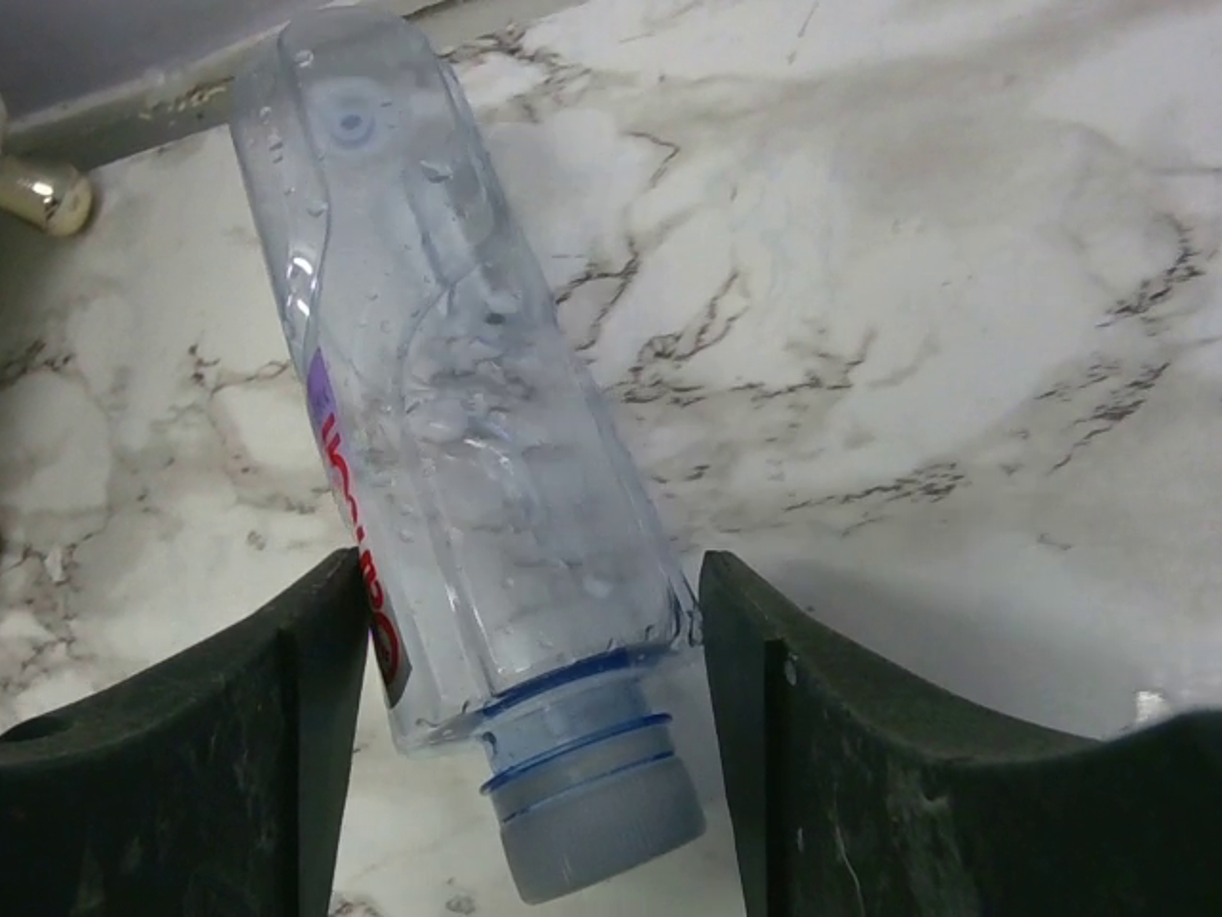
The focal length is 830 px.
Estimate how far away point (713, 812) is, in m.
0.155
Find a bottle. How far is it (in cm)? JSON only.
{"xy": [524, 583], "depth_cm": 12.5}
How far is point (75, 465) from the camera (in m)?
0.269
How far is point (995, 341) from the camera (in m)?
0.149
